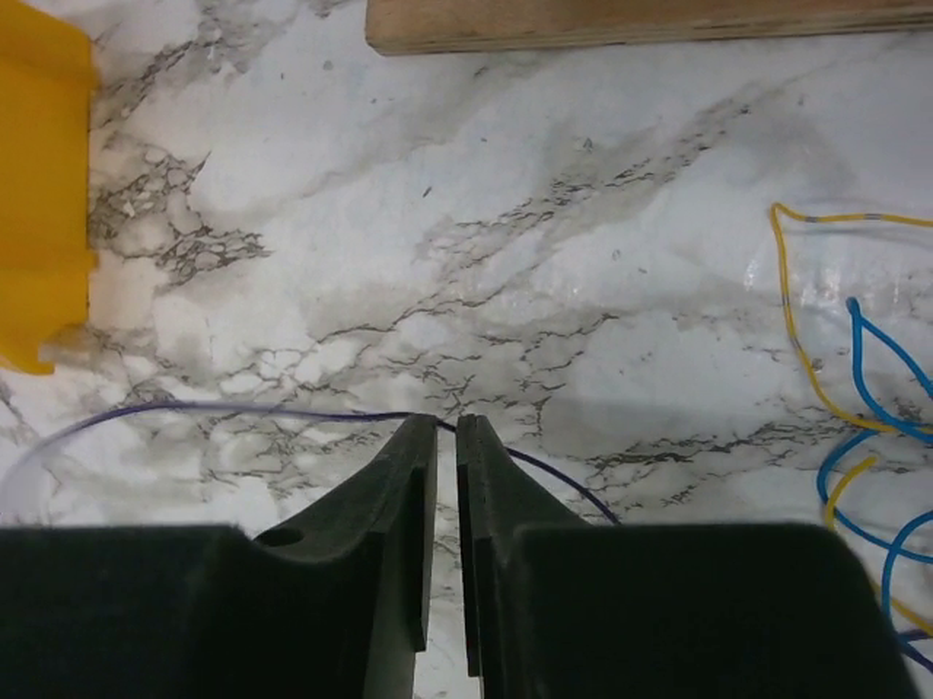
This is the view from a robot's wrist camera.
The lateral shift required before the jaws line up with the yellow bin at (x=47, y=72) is 0.19 m to the left.
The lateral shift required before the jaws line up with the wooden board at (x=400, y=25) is 0.02 m to the left.
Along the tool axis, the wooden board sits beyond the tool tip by 0.14 m.
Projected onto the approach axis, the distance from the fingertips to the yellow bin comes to 0.19 m.
